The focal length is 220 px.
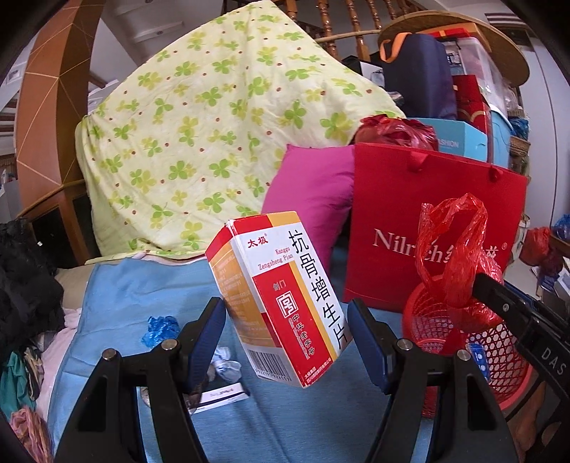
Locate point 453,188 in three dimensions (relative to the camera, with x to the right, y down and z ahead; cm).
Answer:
(24.0, -7.9, 23.4)

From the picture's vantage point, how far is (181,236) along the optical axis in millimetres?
831

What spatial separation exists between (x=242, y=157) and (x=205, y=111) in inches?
11.96

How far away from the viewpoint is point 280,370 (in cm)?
9.3

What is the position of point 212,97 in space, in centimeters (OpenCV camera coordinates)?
(-34.0, -69.9, 82.8)

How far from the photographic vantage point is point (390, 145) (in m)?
0.277

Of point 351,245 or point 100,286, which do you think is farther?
point 100,286

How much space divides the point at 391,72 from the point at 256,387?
0.976m

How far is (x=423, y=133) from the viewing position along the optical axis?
0.410m

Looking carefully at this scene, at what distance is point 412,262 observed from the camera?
0.324 meters

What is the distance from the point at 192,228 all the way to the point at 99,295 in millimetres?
474

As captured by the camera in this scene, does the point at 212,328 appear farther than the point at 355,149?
No

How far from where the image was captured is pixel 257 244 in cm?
9.8

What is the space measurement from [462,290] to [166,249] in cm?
91.8

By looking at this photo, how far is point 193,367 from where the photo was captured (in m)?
0.068

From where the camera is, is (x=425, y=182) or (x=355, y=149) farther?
(x=355, y=149)

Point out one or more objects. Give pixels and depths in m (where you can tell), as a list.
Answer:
- blue wrapper (160, 329): 0.359 m
- flat white card (224, 394): 0.248 m
- basket (499, 360)
- crumpled white paper (226, 367): 0.305 m
- bag (456, 271): 0.115 m
- blue sheet (118, 303): 0.515 m

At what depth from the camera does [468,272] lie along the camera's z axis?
10.6 cm
